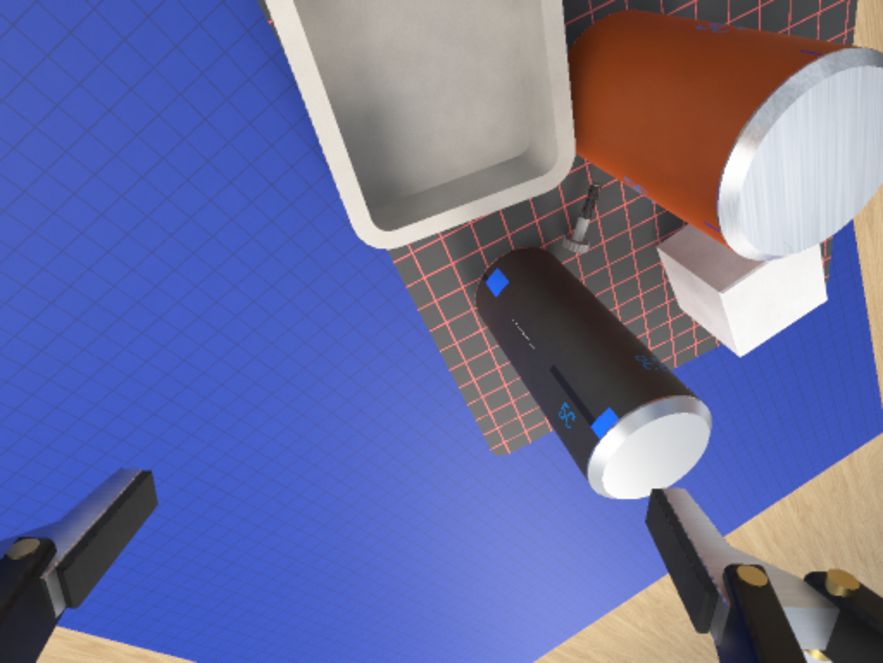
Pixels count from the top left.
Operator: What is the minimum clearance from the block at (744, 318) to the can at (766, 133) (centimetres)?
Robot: 6.8
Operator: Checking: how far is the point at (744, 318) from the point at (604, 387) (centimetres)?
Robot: 13.9
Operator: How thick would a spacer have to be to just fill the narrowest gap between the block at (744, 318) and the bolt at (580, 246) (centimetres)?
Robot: 5.2
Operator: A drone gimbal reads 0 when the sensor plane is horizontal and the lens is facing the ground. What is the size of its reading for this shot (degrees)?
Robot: 38
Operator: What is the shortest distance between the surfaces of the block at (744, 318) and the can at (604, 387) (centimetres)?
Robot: 6.2
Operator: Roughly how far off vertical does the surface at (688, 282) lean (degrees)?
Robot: 0
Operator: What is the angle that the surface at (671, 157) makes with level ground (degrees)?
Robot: 90
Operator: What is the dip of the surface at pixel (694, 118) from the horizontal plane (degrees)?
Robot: 90
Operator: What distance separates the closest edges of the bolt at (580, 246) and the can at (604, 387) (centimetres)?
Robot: 0.7
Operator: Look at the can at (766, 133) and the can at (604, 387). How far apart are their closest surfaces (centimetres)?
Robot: 5.1
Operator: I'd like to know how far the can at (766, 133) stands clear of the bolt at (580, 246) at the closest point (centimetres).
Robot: 1.1
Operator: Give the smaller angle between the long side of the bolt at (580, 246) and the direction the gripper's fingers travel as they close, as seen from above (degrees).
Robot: 79
